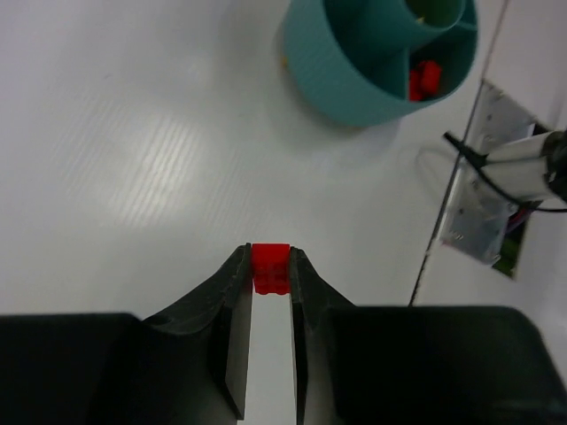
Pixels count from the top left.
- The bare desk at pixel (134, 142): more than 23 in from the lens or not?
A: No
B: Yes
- A
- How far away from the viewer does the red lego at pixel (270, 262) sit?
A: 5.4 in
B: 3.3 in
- A
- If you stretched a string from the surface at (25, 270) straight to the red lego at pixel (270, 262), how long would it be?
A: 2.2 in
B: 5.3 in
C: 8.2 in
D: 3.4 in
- C
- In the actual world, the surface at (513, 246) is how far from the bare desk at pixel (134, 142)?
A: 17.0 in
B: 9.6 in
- A
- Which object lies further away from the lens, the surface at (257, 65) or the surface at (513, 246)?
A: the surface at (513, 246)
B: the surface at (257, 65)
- A
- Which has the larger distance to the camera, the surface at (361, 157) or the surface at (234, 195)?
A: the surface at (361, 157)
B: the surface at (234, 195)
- A
